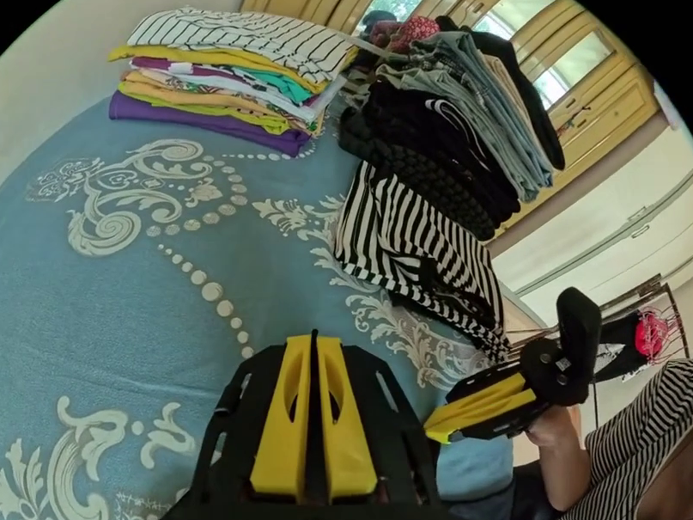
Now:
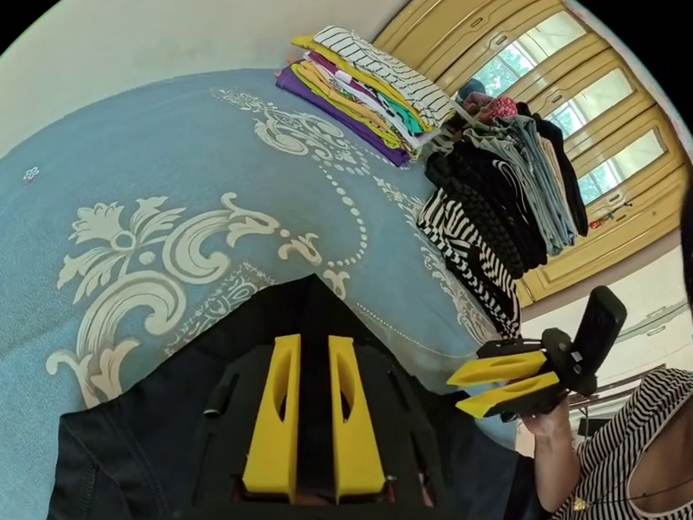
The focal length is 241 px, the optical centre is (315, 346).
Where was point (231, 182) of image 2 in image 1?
[55, 377]
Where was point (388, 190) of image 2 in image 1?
[280, 215]
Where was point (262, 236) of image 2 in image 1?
[116, 448]
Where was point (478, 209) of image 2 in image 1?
[421, 172]
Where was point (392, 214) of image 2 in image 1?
[292, 261]
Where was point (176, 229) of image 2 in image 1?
[48, 483]
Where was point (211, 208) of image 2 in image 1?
[56, 436]
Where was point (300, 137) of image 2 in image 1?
[131, 201]
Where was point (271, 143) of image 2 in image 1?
[89, 249]
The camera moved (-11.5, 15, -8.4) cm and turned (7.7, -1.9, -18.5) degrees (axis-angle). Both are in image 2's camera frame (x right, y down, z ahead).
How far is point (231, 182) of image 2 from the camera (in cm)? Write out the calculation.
In image 1: (55, 377)
Lens distortion: too large to triangulate
Depth ~ 21.7 cm
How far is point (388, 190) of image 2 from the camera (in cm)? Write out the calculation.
In image 1: (280, 215)
Lens distortion: too large to triangulate
Depth ~ 36.1 cm
